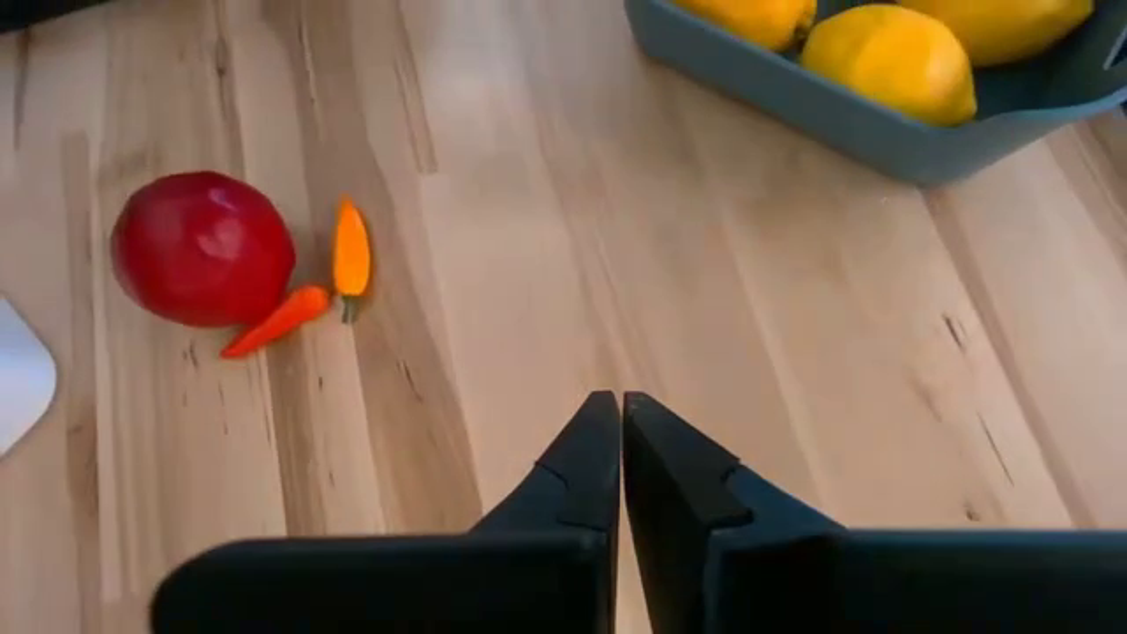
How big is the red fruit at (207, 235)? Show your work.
True span ≈ 6.4 cm
Edge pixels: (178, 320), (228, 177)
Span in pixels = √((228 − 178)² + (320 − 177)²) = 151 px
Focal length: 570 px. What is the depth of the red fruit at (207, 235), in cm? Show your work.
Depth = focal length × true span / span in pixels = 570 × 6.4 / 151 = 24.2 cm
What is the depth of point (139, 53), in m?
0.324
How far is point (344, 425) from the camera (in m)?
0.255
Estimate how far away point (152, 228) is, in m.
0.226
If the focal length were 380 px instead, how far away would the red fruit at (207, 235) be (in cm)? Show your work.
Depth = focal length × true span / span in pixels = 380 × 6.4 / 151 = 16.1 cm
